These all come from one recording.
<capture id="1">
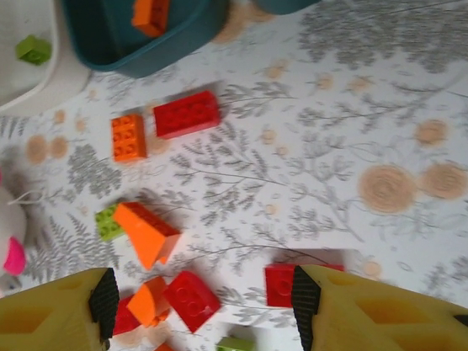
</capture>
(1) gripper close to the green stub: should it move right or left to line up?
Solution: left
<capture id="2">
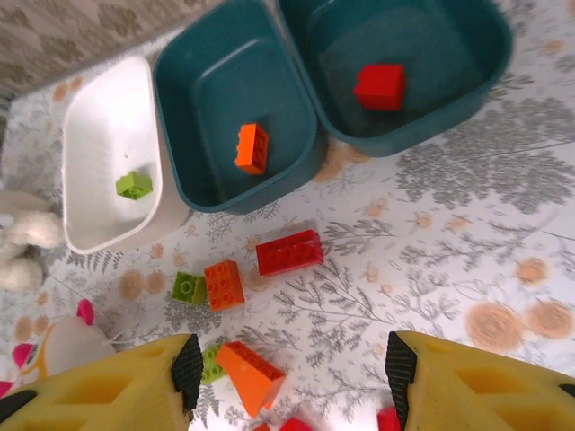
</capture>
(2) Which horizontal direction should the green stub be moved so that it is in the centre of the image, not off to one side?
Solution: right
